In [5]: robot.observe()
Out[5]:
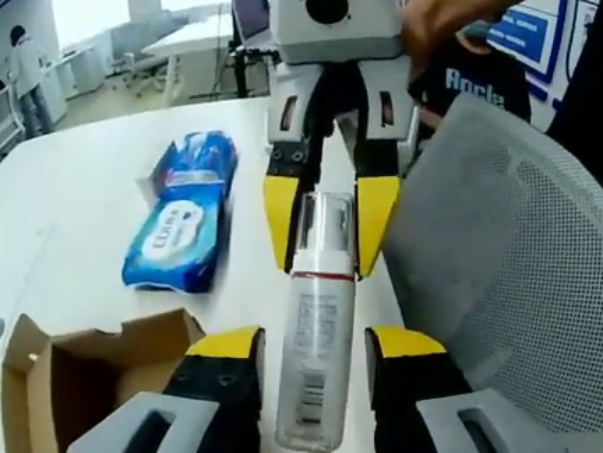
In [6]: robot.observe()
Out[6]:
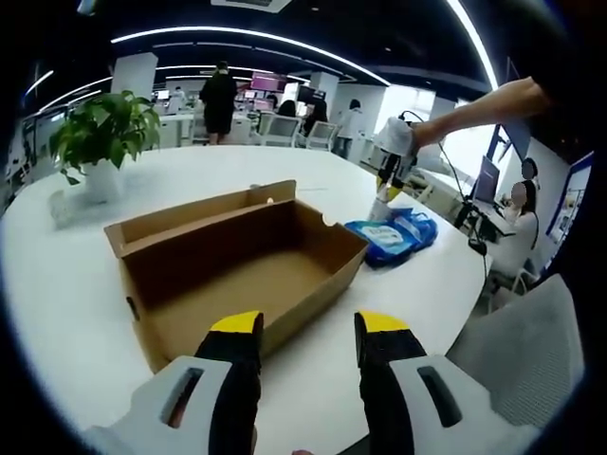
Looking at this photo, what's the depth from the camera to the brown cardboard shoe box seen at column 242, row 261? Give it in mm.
310mm
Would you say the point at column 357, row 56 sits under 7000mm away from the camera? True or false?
true
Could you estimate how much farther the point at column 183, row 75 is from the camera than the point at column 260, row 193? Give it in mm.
3585mm
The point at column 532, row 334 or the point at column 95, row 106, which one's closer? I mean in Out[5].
the point at column 532, row 334
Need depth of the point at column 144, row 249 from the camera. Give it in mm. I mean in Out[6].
169mm
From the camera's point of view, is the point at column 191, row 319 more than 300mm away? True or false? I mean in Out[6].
false
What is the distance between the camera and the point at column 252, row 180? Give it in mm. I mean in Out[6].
607mm
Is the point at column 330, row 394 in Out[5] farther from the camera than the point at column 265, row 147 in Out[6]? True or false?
false
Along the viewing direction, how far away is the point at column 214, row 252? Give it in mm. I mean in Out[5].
347mm
